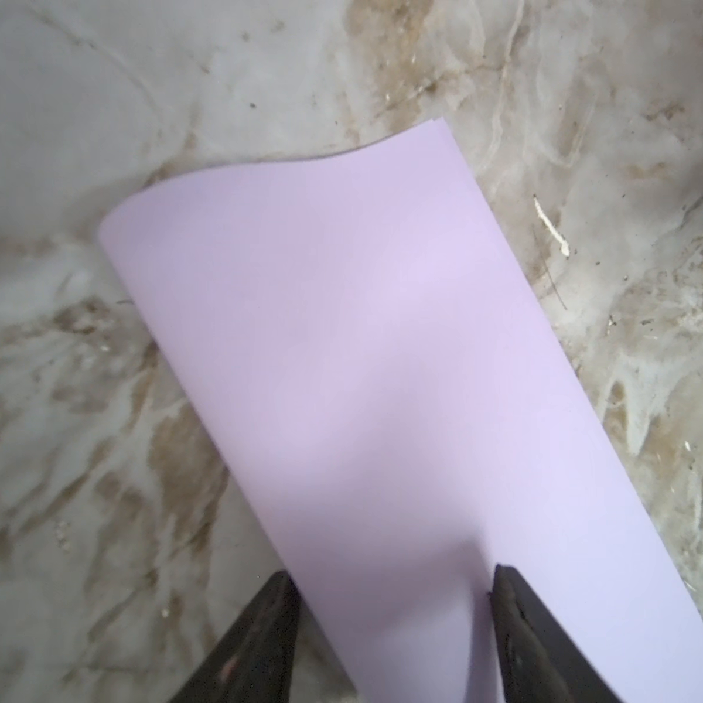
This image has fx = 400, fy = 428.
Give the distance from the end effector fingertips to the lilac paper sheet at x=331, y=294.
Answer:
Around 7.1cm.
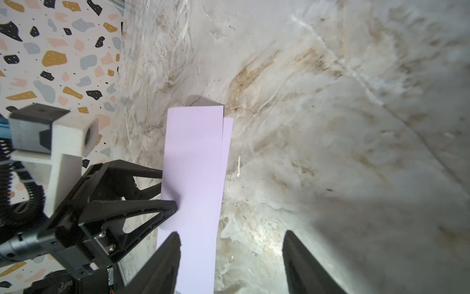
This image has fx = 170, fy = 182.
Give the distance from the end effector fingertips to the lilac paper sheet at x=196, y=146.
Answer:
Around 11.0cm.
